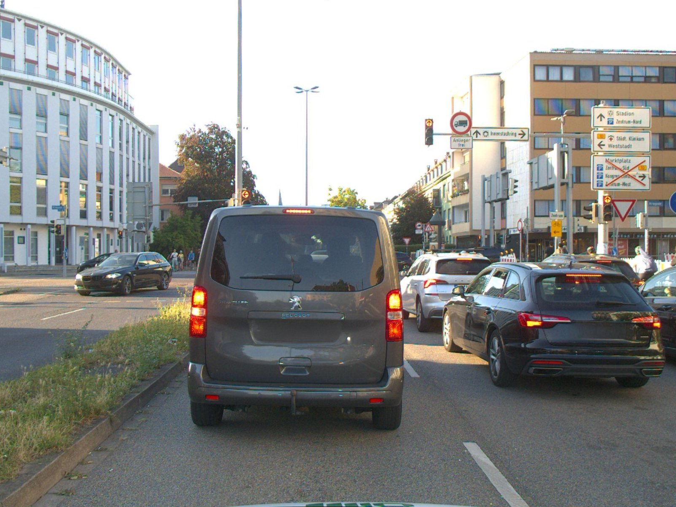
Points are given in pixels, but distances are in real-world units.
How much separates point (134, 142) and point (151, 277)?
55.2m

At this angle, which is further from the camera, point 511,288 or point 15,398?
point 511,288

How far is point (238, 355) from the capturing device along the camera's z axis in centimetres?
546

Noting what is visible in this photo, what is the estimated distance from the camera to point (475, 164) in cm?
6726

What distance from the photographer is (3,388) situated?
21.7 feet

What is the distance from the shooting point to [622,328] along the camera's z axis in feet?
24.2

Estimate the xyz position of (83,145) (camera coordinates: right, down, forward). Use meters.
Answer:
(-24.28, -9.82, 64.64)

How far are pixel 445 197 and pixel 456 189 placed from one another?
6.15m

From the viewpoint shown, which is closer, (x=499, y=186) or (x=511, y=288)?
(x=511, y=288)

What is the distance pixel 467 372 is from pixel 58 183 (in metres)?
59.8

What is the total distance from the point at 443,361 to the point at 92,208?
61.6 meters

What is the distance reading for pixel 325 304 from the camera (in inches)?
215

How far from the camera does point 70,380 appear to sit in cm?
690

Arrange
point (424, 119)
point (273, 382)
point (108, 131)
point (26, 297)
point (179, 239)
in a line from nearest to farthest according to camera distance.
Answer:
point (273, 382) → point (424, 119) → point (26, 297) → point (108, 131) → point (179, 239)

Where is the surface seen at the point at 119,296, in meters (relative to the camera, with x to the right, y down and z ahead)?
(-7.64, 1.45, 23.71)

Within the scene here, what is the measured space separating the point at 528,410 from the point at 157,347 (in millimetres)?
4240

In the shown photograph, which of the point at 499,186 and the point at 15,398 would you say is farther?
the point at 499,186

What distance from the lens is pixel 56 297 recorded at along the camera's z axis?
24072 mm

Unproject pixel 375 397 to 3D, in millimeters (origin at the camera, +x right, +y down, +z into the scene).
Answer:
(295, 1088, 5403)

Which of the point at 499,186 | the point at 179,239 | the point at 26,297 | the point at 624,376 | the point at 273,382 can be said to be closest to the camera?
the point at 273,382

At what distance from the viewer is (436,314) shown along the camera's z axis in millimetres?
13212

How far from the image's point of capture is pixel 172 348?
945 cm

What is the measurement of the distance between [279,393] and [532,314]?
11.0 ft
